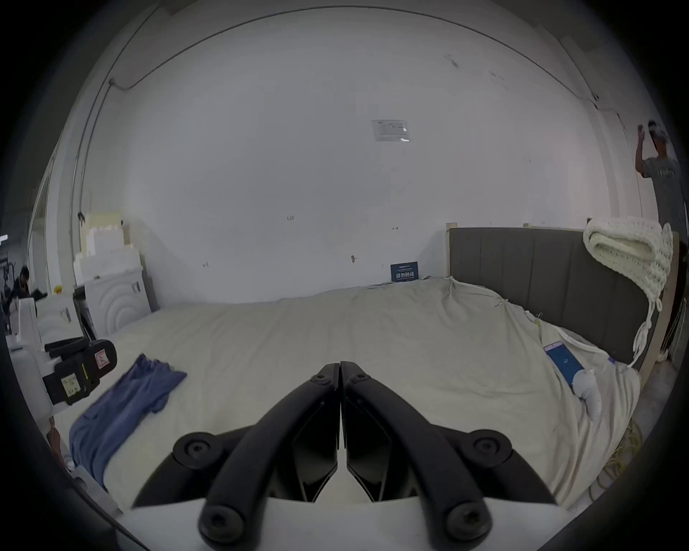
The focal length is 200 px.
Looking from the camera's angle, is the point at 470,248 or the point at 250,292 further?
the point at 250,292

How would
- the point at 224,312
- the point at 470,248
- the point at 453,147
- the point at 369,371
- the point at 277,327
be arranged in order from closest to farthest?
the point at 369,371 < the point at 277,327 < the point at 470,248 < the point at 224,312 < the point at 453,147

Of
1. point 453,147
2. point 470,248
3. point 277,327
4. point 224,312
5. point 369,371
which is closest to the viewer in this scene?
point 369,371

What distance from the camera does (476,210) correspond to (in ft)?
3.792

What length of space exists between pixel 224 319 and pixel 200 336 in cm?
19.3

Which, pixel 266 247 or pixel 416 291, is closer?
pixel 416 291

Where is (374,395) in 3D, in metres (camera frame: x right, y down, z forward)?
(0.012, 0.048, 0.072)

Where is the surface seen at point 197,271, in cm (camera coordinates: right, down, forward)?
(-101.3, -3.0, 116.8)

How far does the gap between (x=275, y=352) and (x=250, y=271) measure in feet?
2.526

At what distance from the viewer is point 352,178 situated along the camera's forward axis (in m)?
1.106

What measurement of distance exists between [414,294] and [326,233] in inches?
23.50

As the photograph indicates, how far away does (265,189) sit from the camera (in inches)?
43.10

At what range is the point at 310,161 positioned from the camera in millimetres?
1076

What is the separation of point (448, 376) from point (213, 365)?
63.2 centimetres

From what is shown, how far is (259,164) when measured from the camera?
3.475 ft

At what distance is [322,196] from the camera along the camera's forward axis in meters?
1.121

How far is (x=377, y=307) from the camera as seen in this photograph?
826 millimetres

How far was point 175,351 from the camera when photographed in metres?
0.540

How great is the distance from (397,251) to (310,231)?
0.527m

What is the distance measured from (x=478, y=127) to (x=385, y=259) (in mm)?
1262

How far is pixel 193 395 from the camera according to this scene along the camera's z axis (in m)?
0.354

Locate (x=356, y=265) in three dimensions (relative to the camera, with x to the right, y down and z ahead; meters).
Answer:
(0.066, -0.060, 1.205)

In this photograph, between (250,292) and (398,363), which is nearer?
(398,363)
